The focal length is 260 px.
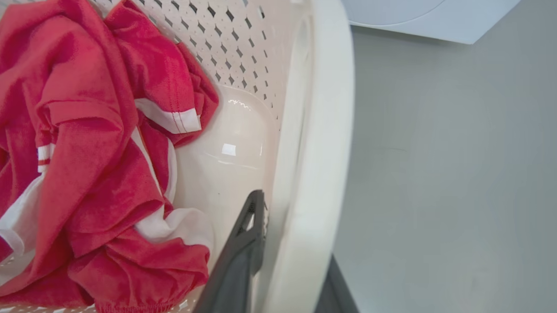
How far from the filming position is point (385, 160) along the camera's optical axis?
213mm

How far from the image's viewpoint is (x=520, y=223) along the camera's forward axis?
186 mm

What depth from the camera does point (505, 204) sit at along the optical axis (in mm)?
191

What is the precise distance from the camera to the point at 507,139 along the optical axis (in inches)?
7.90

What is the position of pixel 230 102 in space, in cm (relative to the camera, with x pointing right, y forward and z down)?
(-3.9, 21.6, -4.5)

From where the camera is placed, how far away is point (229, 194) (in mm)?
198

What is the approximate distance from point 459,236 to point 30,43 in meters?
0.325

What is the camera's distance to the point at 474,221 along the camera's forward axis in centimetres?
19.2

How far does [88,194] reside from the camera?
0.147 metres

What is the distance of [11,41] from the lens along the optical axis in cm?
15.5

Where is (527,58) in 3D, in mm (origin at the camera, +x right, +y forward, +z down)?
(210, 217, -83)

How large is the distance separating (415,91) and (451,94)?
0.091 ft

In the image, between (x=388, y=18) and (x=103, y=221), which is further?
(x=388, y=18)

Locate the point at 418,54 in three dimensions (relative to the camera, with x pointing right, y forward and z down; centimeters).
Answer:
(12.1, 22.8, -8.8)

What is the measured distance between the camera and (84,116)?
0.480ft

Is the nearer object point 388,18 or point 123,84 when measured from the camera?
point 123,84

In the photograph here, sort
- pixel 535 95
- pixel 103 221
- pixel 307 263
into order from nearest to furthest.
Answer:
pixel 307 263 < pixel 103 221 < pixel 535 95

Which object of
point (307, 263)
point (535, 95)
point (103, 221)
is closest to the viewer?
point (307, 263)

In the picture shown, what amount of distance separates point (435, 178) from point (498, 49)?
0.126 meters

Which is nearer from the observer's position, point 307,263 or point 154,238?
point 307,263

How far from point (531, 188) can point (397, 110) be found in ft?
0.380

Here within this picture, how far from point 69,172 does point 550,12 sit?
1.292ft

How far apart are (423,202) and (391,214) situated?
26 millimetres
